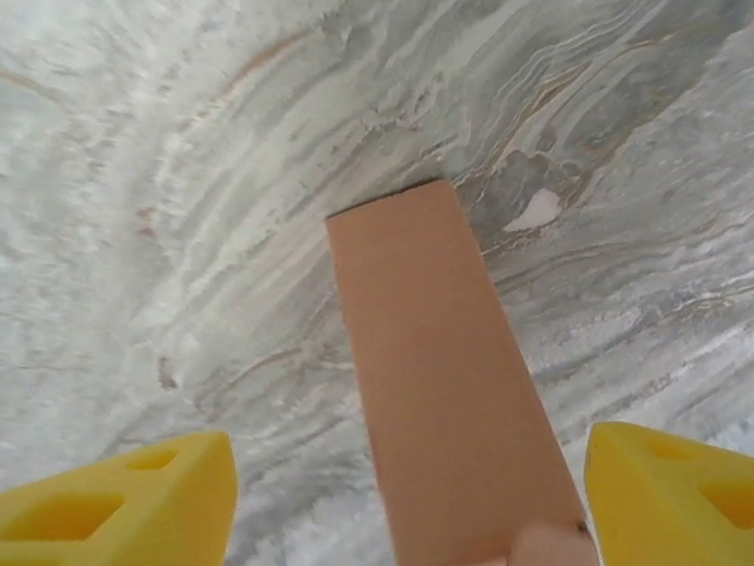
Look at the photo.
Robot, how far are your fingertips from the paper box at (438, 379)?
About 48 millimetres from the paper box at (438, 379).

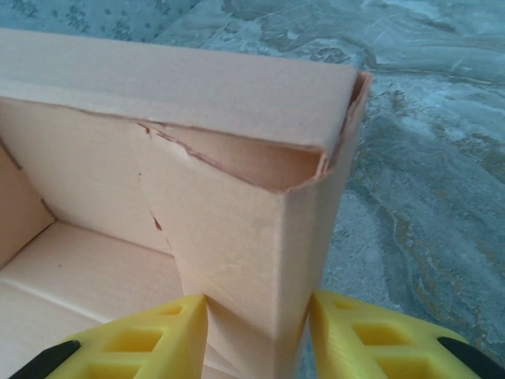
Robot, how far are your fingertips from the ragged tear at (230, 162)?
About 51 millimetres from the ragged tear at (230, 162).

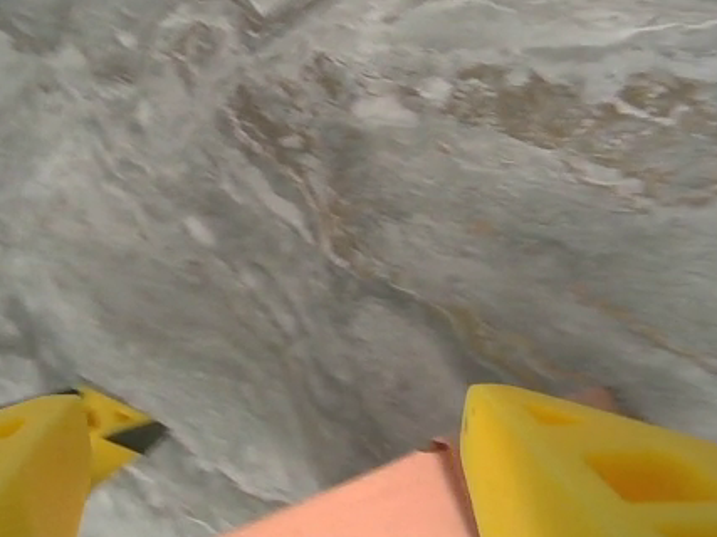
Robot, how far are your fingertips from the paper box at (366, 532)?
About 111 millimetres from the paper box at (366, 532).

